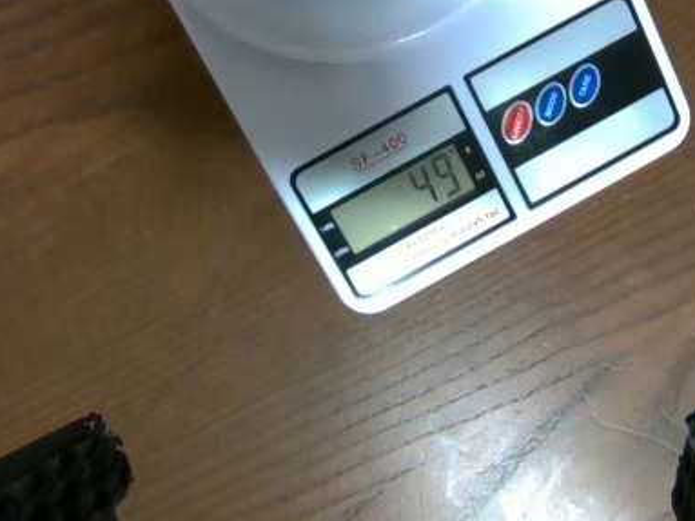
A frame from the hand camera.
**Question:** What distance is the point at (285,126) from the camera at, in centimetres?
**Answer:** ~21.3 centimetres

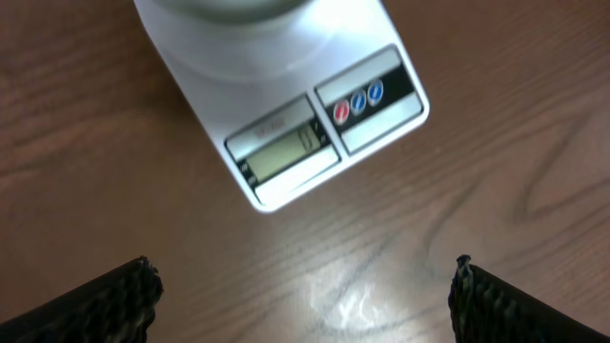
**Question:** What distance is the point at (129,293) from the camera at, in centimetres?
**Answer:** ~8.4 centimetres

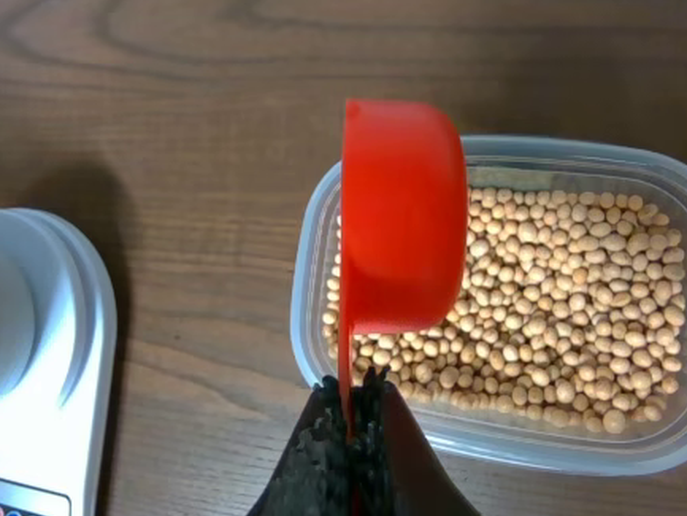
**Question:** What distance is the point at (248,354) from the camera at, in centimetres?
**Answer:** ~29.3 centimetres

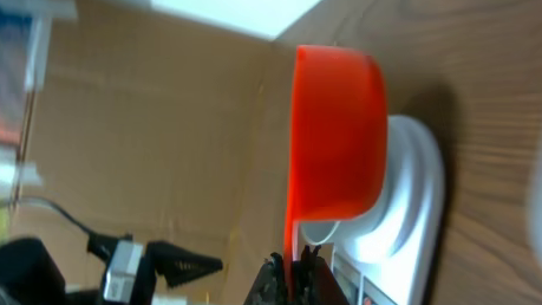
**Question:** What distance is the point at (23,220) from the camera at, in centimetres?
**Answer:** ~103.3 centimetres

